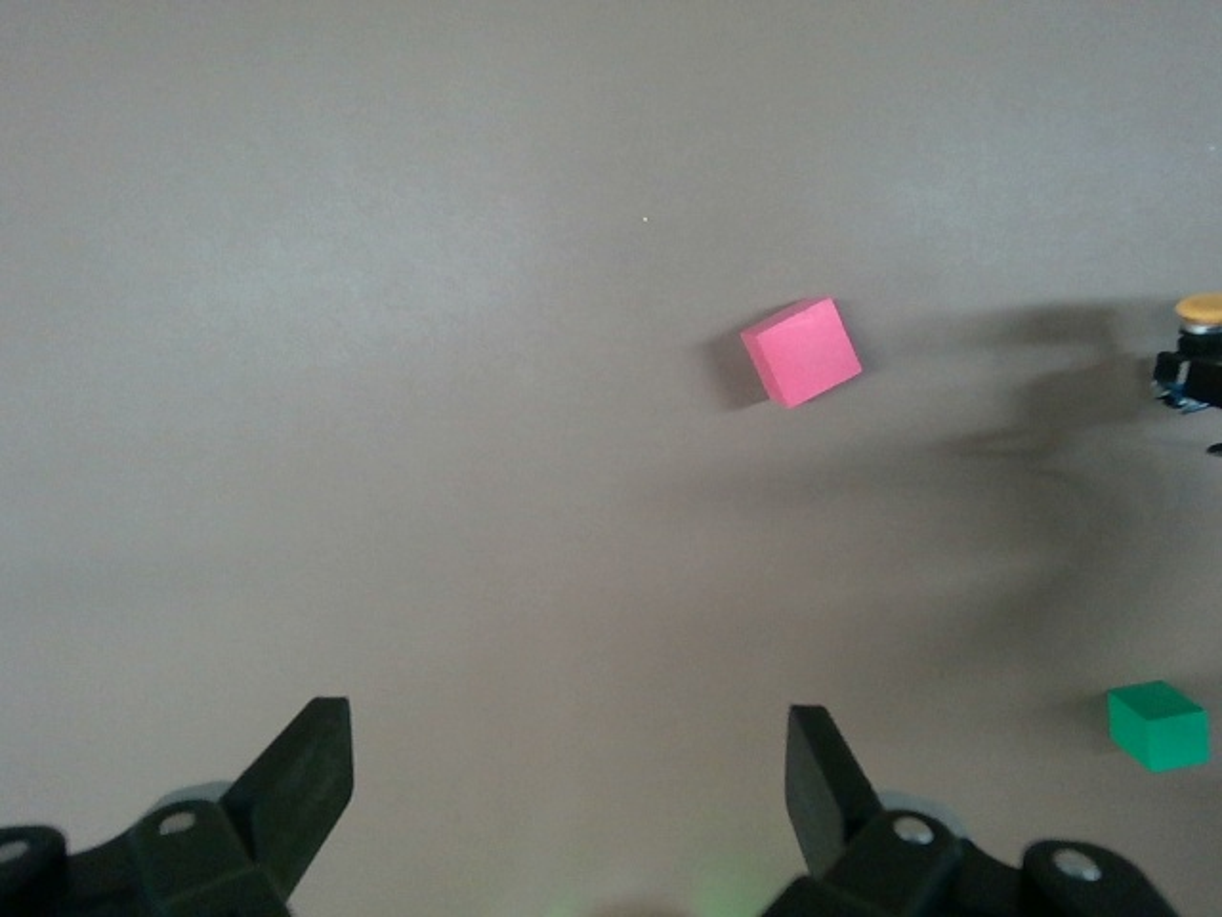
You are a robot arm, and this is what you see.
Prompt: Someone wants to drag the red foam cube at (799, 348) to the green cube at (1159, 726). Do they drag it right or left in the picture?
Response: Right.

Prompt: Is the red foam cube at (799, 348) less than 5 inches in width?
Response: Yes.

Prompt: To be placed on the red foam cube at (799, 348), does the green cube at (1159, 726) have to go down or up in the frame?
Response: Up.

